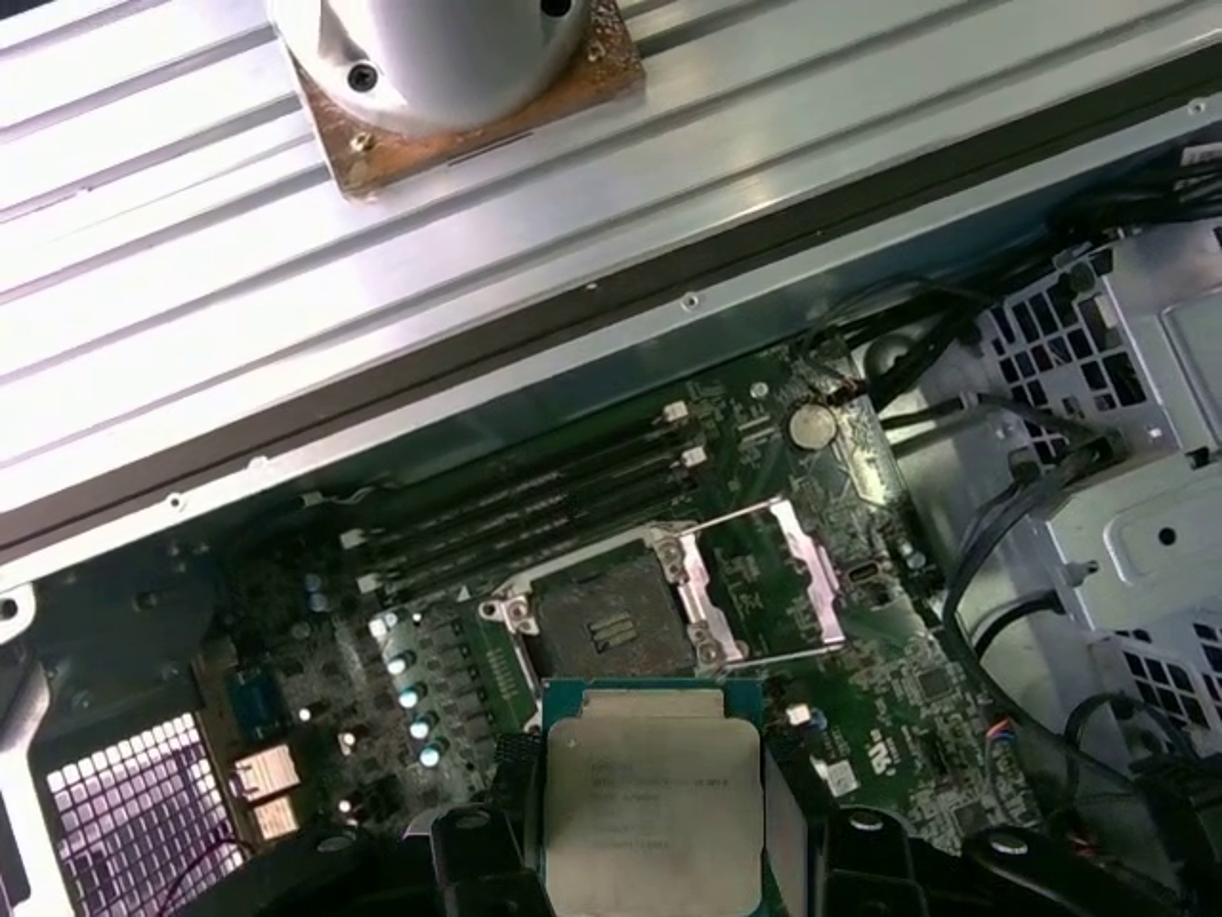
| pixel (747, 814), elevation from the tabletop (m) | 0.20 |
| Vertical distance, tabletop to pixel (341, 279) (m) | 0.00 |
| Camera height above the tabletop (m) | 0.35 |
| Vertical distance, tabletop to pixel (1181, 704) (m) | 0.03 |
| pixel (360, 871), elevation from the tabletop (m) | 0.25 |
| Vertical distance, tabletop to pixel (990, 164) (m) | 0.17 |
